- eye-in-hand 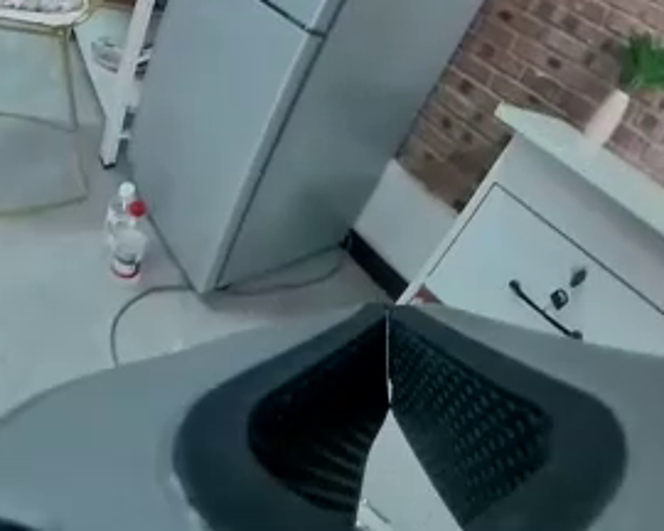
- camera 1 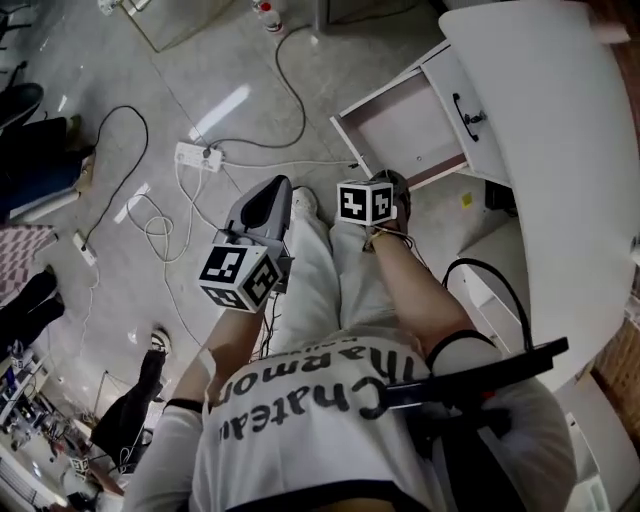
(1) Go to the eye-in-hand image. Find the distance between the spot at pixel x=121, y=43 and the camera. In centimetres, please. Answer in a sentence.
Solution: The spot at pixel x=121, y=43 sits about 104.7 cm away.
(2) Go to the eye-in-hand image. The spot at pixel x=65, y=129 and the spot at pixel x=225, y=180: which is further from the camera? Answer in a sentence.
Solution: My answer is the spot at pixel x=65, y=129.
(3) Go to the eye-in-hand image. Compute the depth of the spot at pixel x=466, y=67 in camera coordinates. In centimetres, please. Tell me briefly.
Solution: Estimated at 87.9 cm.
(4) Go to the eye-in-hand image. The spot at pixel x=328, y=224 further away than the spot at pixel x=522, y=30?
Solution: yes
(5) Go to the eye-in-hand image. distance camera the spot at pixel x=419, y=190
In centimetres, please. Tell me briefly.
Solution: 106.7 cm.
